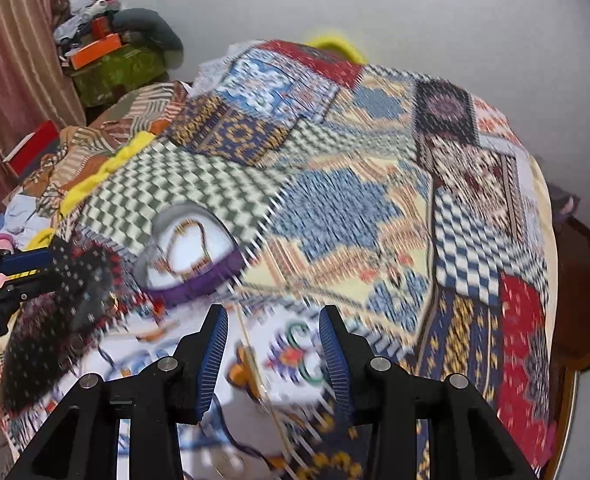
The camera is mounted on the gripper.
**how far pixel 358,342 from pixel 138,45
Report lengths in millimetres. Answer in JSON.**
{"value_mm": 1720}

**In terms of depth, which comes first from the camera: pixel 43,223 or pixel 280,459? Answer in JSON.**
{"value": "pixel 280,459"}

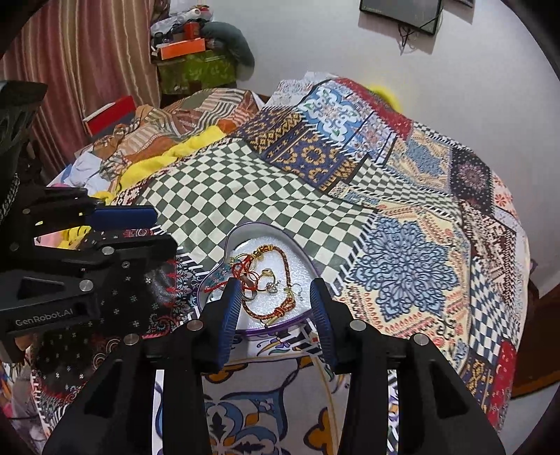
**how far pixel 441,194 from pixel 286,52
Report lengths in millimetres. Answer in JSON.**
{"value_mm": 1313}

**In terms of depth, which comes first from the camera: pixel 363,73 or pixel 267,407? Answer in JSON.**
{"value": "pixel 267,407"}

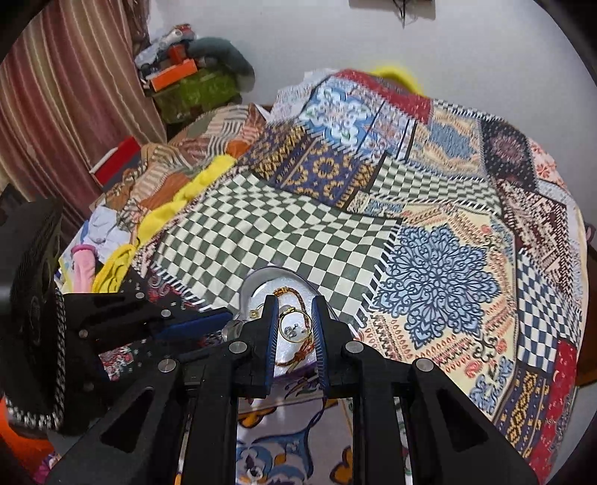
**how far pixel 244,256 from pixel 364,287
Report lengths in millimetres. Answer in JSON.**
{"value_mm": 132}

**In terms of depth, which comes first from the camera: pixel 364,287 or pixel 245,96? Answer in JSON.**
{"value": "pixel 364,287"}

